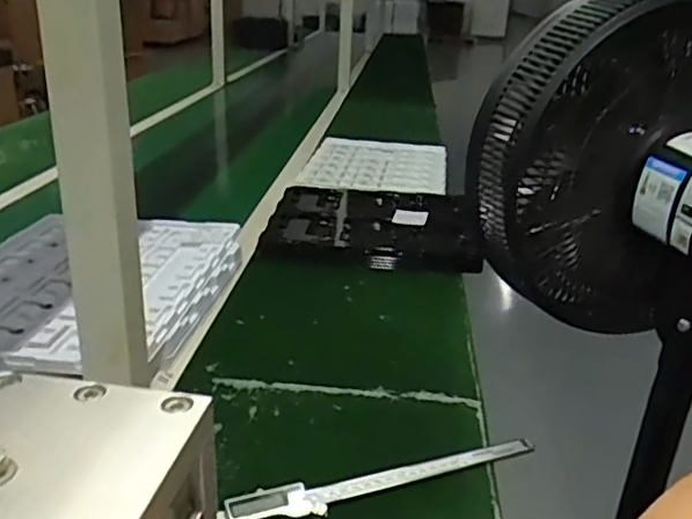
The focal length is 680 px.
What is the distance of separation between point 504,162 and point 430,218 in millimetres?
311

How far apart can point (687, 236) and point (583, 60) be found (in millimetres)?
179

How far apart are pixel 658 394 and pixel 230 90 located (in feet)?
6.923

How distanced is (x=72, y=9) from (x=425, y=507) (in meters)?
0.430

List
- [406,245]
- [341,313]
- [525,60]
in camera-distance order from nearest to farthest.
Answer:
[525,60]
[341,313]
[406,245]

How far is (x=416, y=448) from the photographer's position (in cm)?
59.4

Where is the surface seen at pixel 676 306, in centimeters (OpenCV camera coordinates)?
(28.7, 4.1, 58.8)

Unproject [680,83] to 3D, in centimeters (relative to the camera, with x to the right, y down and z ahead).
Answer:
(29.5, -15.5, 59.6)

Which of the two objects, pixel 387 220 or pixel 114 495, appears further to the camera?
pixel 387 220

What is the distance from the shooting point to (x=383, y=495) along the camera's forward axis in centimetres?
52.5

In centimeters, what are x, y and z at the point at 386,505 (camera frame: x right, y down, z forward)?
(3.1, 18.7, 51.4)

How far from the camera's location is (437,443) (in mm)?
601

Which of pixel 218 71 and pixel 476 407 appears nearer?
pixel 476 407

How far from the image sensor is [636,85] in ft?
1.956

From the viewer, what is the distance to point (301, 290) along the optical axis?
828 millimetres

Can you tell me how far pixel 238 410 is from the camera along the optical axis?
62.0cm

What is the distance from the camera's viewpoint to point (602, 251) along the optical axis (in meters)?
0.585

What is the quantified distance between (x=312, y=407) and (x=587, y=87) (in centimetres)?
37.9

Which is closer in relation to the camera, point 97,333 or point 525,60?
point 97,333

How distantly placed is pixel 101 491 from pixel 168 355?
50.3cm

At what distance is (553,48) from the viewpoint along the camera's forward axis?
1.872 feet

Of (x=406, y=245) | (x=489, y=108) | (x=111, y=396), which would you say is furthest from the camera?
(x=406, y=245)

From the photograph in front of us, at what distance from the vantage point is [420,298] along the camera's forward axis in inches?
33.31
